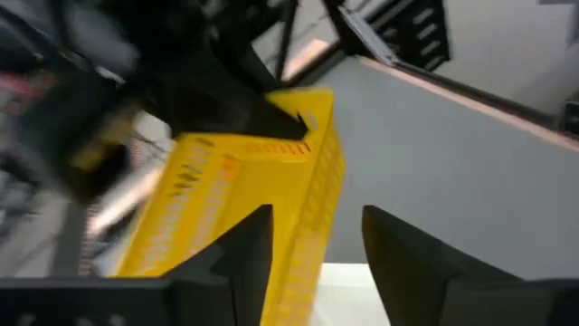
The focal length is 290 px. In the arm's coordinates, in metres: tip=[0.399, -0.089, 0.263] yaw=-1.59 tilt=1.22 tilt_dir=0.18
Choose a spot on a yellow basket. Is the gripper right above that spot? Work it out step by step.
Yellow basket: pixel (232, 172)
Where the gripper would land: below the image
Error right in the image ≈ -0.067 m
Error up in the image ≈ 0.073 m
Image right, in the arm's axes = (cos(yaw), sin(yaw)) = (cos(-1.59), sin(-1.59)) = (-0.019, -1.000)
Image up, in the arm's axes = (-sin(yaw), cos(yaw)) = (1.000, -0.019)
Move = error right · image right + error up · image up = -0.067 · (-0.019, -1.000) + 0.073 · (1.000, -0.019) = (0.074, 0.066) m
Goal = tip + move = (0.399, -0.089) + (0.074, 0.066) = (0.473, -0.023) m
Distance to move = √(0.074² + 0.066²) = 0.099 m
Lined up (within 0.02 m)? 0.099 ≥ 0.02, so no
